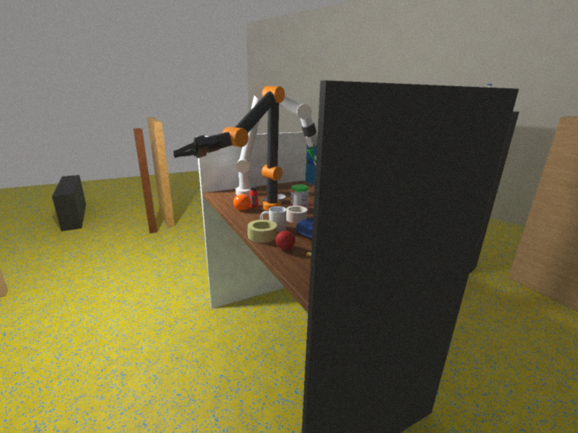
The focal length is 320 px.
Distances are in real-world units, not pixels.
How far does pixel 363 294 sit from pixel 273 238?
0.45 meters

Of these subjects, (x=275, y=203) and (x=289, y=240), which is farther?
(x=275, y=203)

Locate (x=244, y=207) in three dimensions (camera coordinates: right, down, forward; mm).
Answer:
(-211, -42, 1495)

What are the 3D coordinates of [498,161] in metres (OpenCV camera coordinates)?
(0.657, -0.174, 0.997)

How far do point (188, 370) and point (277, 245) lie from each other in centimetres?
94.7

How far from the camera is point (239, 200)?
1482 mm

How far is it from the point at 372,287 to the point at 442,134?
1.504ft

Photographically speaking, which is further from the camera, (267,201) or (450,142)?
(267,201)

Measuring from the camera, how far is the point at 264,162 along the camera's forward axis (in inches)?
74.62

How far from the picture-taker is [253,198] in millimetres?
1549

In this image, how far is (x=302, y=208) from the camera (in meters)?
1.45

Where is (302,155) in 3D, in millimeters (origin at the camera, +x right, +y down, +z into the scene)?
(87, -388, 2005)

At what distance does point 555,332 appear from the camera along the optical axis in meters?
1.93

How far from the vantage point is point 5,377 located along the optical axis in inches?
60.55

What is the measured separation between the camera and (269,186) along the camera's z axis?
149.3 cm

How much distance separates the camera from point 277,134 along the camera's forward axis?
1414mm

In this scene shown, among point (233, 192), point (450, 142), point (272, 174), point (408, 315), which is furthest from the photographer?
point (233, 192)

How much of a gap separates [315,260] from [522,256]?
7.673 ft

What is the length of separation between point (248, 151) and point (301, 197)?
408mm

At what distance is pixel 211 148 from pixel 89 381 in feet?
4.34

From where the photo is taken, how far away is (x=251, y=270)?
6.928 feet

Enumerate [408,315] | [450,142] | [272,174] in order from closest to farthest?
[450,142] → [408,315] → [272,174]
